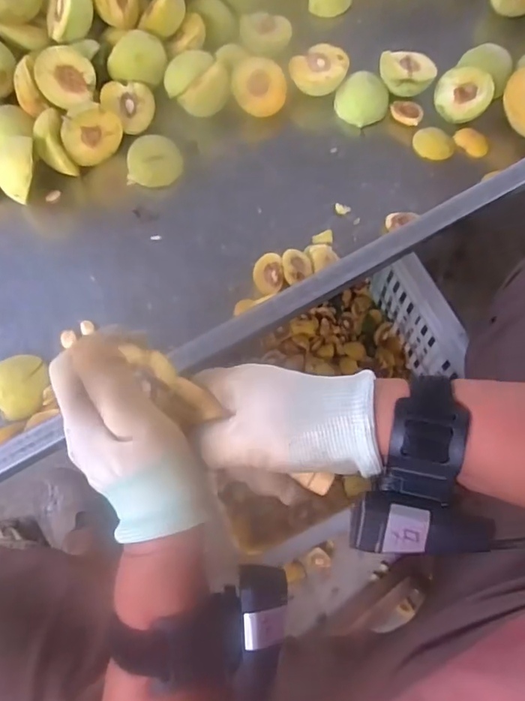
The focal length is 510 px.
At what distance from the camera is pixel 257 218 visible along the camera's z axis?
524mm

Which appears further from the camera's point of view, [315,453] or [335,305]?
[335,305]

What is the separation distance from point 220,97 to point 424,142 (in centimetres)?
22.6

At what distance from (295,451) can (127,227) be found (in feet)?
1.14

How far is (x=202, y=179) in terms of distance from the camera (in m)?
0.55

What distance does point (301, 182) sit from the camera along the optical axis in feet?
1.77

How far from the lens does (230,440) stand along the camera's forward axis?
0.941 feet

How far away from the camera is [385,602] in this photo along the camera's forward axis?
71.3 cm

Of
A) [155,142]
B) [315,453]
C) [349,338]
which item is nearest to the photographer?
[315,453]

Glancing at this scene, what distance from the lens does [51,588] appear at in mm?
364

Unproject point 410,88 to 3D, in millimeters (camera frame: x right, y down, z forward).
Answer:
(159, -282, 552)

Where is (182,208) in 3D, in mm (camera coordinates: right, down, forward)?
(-83, -147, 533)

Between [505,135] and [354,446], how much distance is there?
17.96 inches

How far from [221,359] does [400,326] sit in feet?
0.83

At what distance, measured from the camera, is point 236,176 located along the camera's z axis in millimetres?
547

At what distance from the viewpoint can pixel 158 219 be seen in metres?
0.53

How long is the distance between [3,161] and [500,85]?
0.52 m

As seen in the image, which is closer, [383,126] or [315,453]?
[315,453]

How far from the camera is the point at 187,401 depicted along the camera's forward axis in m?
0.31

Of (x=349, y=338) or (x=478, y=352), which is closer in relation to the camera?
(x=478, y=352)

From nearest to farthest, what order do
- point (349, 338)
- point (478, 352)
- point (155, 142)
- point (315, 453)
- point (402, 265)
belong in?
point (315, 453) → point (478, 352) → point (155, 142) → point (402, 265) → point (349, 338)

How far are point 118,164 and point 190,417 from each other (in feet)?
1.20

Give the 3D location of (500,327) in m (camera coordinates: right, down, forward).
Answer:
(0.214, -0.021, 0.463)
